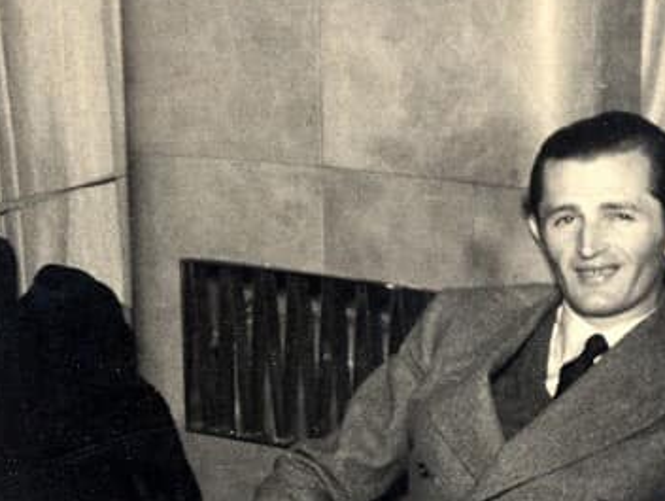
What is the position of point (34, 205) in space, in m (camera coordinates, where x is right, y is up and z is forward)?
(-0.78, 0.12, 3.81)

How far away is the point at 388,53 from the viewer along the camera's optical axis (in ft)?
10.6

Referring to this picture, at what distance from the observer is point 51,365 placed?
3.42 metres

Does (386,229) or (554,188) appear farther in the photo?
(386,229)

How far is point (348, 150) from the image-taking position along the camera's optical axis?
3.34 m

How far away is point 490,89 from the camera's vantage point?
3.06 m

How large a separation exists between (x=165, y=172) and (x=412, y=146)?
0.76 metres

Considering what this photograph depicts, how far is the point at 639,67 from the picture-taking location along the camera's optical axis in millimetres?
2923

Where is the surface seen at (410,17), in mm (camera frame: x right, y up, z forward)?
(170, 503, 3164)

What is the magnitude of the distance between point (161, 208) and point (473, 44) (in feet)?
3.34

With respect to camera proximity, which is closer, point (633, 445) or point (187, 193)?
point (633, 445)

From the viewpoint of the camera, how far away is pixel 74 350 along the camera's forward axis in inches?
139

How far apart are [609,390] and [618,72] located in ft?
3.10

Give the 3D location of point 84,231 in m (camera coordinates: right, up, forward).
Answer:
(-0.65, 0.05, 3.78)

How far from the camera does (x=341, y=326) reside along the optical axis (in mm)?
3419

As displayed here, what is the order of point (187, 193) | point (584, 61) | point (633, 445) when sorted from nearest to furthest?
1. point (633, 445)
2. point (584, 61)
3. point (187, 193)

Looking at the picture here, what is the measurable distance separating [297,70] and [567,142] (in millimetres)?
1160

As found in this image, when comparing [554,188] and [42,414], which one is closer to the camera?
[554,188]

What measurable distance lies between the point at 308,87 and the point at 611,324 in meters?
1.22

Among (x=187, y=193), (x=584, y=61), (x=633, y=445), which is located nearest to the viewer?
(x=633, y=445)

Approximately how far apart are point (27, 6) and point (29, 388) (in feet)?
3.38

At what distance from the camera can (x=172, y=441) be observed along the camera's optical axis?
3657 millimetres

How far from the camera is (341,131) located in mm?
3341
